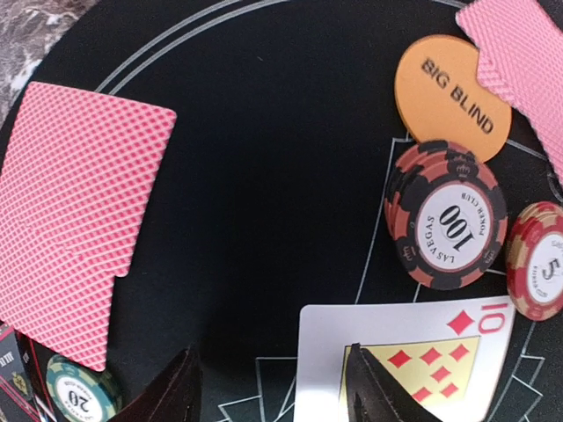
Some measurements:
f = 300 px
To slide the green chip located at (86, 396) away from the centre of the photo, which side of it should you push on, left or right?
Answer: right
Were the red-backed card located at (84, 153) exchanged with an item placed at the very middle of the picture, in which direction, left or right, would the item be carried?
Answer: left
